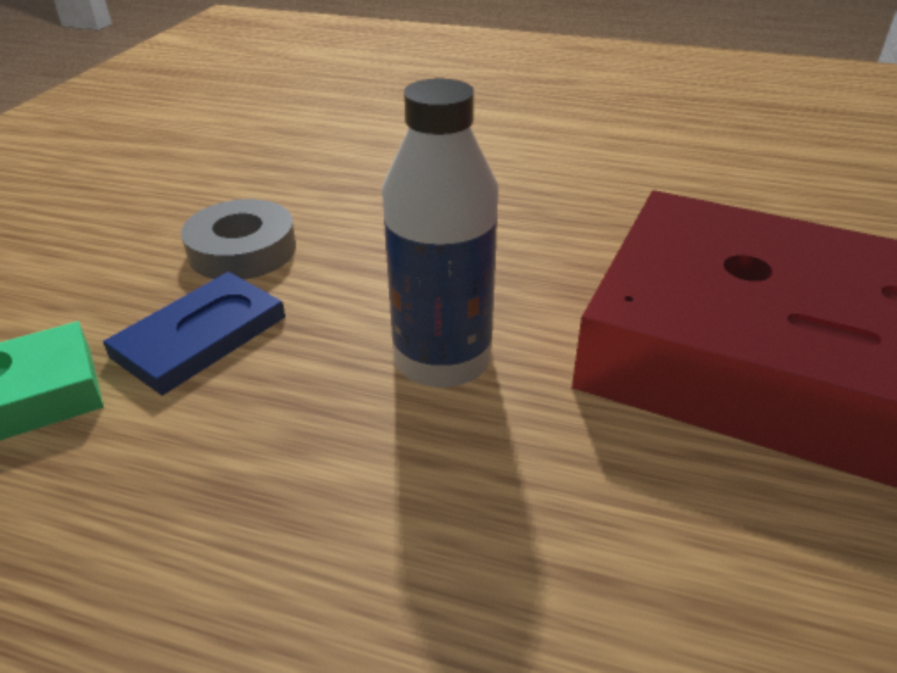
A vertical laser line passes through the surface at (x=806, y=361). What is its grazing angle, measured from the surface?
~90°.
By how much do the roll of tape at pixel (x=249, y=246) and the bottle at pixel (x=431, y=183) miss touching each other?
~109 mm.
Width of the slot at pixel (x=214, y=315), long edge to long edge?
~25 mm.
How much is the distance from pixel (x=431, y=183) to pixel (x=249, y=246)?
~182 mm.
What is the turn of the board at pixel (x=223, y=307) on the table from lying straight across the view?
~52°.
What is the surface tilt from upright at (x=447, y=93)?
~89°.
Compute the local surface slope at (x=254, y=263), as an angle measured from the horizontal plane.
~90°.
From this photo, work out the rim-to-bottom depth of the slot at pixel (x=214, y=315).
~3 mm.
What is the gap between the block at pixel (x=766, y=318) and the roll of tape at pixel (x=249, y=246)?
~204 mm.
